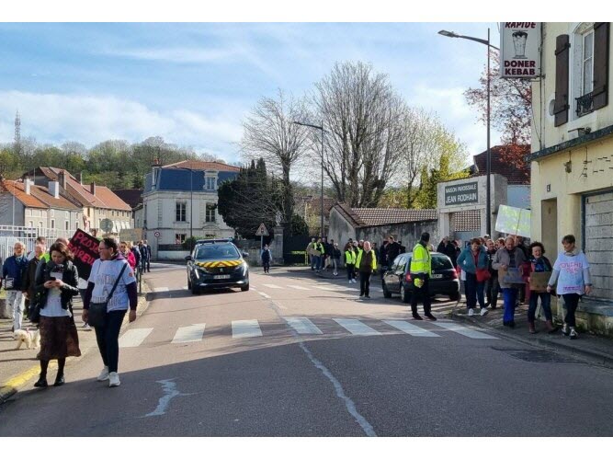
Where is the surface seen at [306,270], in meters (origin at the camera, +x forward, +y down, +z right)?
(46.82, 2.41, 0.00)

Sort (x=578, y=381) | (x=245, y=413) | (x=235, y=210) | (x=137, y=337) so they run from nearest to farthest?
(x=245, y=413)
(x=578, y=381)
(x=137, y=337)
(x=235, y=210)

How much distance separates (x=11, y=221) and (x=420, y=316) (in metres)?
60.8

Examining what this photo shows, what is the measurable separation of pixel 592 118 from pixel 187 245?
6324 cm

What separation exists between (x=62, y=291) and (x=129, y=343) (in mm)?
4156

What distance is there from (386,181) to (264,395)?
155 feet

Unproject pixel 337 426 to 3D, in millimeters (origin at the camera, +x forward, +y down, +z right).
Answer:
(6350, 1605, 255)

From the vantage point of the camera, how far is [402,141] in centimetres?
5255

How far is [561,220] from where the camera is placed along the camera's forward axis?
48.9ft

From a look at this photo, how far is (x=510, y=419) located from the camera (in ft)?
22.0

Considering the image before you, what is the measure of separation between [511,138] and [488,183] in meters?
8.85

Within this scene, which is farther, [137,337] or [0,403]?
[137,337]

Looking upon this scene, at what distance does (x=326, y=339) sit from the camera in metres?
12.5

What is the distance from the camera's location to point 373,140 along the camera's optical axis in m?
52.0

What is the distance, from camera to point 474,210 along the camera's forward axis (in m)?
29.2

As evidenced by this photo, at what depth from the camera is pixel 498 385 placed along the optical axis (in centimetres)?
836

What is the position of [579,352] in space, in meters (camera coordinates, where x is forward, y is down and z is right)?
(11.53, 1.81, 4.03)

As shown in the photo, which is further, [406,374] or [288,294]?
[288,294]

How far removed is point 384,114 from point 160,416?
46.0 m

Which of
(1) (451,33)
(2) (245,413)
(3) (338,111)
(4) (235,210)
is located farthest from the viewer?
(4) (235,210)

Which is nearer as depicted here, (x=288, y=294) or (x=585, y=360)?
(x=585, y=360)

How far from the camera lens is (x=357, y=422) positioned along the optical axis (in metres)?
6.48

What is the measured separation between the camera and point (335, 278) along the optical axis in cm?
3757
